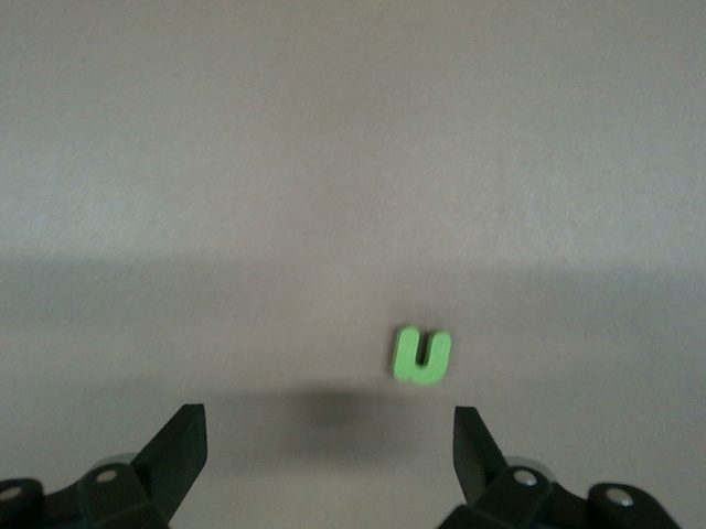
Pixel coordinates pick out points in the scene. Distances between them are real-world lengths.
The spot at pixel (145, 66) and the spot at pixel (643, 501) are 0.231 metres apart.
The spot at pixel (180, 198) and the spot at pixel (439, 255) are 0.119 metres apart.
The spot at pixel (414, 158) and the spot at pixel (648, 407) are 0.161 metres apart.
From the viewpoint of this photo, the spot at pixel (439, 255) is 0.195 metres away.
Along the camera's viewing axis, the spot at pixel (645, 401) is 0.200 metres out.
